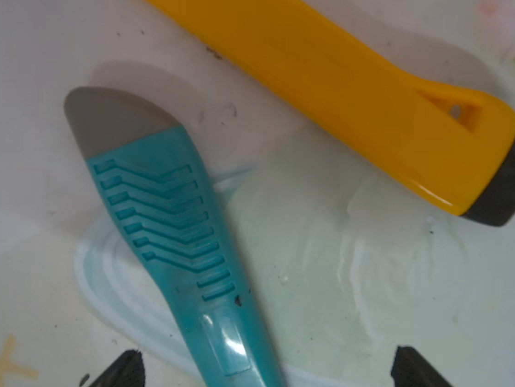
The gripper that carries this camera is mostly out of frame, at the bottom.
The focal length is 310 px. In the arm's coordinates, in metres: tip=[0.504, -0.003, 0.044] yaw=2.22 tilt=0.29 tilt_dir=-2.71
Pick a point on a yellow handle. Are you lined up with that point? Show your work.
Yellow handle: at (378, 107)
Where the gripper would land: (268, 323)
Error right in the image ≈ 0.034 m
Error up in the image ≈ 0.075 m
Image right, in the arm's axes = (cos(yaw), sin(yaw)) = (cos(2.22), sin(2.22)) = (-0.605, 0.797)
Image up, in the arm's axes = (-sin(yaw), cos(yaw)) = (-0.797, -0.605)
Move = error right × image right + error up × image up = 0.034 × (-0.605, 0.797) + 0.075 × (-0.797, -0.605) = (-0.080, -0.018) m
Goal = tip + move = (0.504, -0.003) + (-0.080, -0.018) = (0.424, -0.021) m
Length of the move = √((-0.080)² + (-0.018)²) = 0.082 m
Lined up (within 0.02 m)? 0.082 ≥ 0.02, so no
